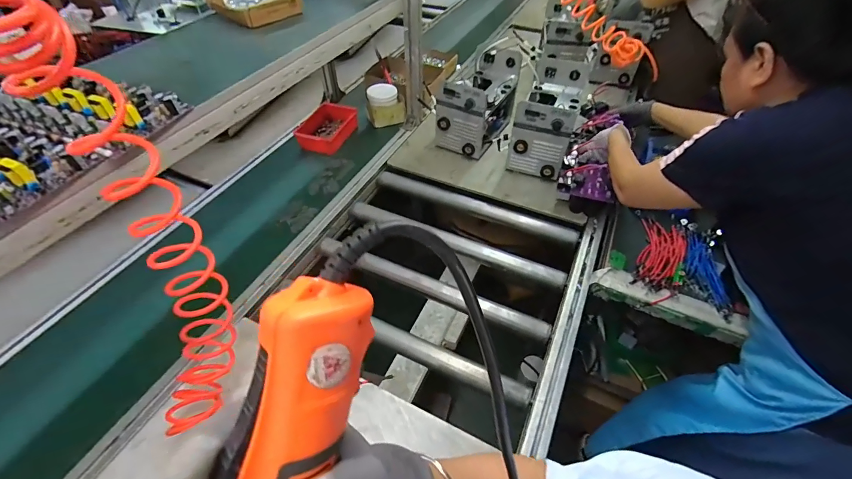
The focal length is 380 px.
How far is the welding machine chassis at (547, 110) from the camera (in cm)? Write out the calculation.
Edges: (564, 59), (536, 177)
Real span: about 35.2 cm
Span in pixels = sqrt((564 - 536)^2 + (177 - 59)^2) = 121 px
Depth = focal length * real span / span in pixels = 380 * 35.2 / 121 = 110.5 cm
